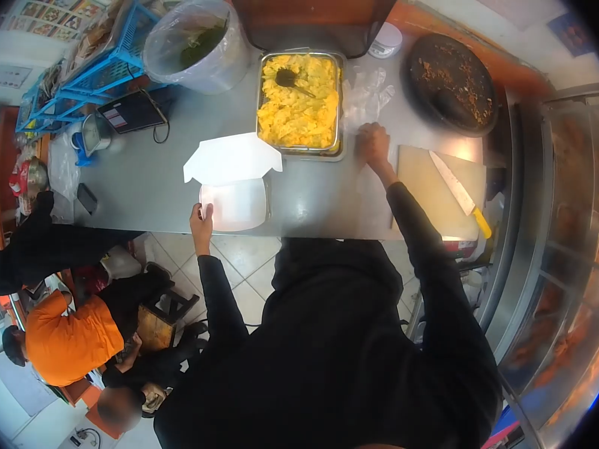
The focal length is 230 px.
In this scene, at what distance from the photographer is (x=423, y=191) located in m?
0.606

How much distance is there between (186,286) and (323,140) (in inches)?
58.76

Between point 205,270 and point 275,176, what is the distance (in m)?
0.316

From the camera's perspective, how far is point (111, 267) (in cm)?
117.7

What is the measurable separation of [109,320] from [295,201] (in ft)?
3.698

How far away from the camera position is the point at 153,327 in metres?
1.191

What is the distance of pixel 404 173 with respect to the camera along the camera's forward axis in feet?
1.986

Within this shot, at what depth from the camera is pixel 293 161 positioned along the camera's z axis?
2.037 feet

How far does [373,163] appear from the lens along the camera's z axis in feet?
1.724

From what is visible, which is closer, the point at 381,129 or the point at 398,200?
the point at 398,200

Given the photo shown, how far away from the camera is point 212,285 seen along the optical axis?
503 mm

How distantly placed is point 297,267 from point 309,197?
245mm

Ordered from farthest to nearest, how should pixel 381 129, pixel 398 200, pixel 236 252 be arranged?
pixel 236 252 → pixel 381 129 → pixel 398 200

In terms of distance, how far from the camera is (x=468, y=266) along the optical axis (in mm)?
1201

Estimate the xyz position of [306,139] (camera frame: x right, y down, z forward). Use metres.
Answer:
(0.020, -0.220, 0.570)

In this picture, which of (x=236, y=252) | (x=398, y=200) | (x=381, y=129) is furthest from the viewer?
(x=236, y=252)

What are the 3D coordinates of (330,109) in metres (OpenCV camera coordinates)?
(0.083, -0.291, 0.531)

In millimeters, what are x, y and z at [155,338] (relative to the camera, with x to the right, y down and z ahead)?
(-975, 787, 1208)

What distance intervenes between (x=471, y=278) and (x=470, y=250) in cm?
20.4

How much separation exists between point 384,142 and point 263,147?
0.306m

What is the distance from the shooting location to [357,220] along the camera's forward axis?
654mm
